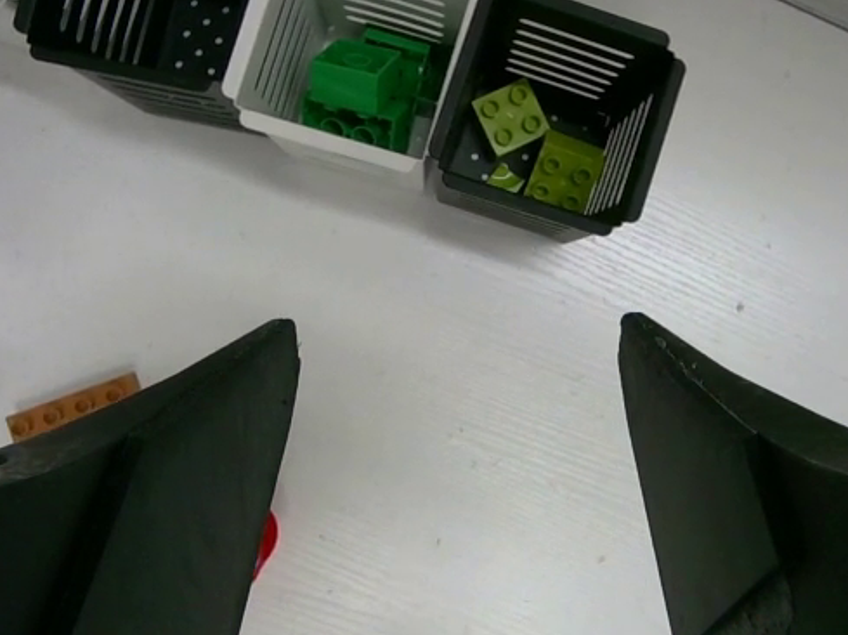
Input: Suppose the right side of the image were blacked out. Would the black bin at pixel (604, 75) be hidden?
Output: yes
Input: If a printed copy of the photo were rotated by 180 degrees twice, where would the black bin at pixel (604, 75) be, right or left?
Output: right
